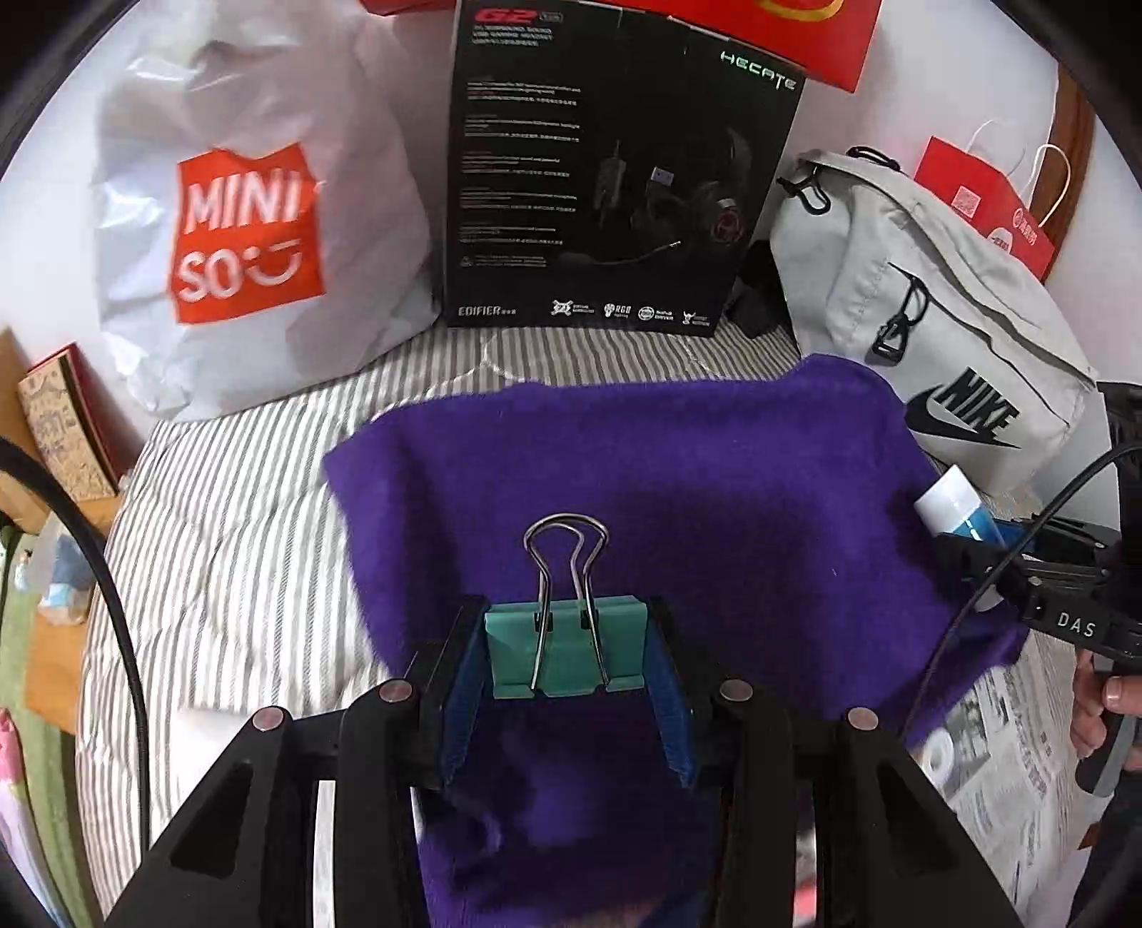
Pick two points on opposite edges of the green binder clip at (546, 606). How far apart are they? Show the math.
Actual size ≈ 3.8 cm
Endpoints: (487, 612), (636, 598)
Size in the image = √((636 − 487)² + (612 − 598)²) = 150 px
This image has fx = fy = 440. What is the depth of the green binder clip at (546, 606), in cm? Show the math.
Distance = focal length × actual size / size in the image = 440 × 3.8 / 150 = 11.1 cm
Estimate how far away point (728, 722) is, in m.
0.07
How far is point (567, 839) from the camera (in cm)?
12.3
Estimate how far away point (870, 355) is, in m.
0.25
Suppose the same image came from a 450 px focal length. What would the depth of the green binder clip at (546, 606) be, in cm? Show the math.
Distance = focal length × actual size / size in the image = 450 × 3.8 / 150 = 11.4 cm
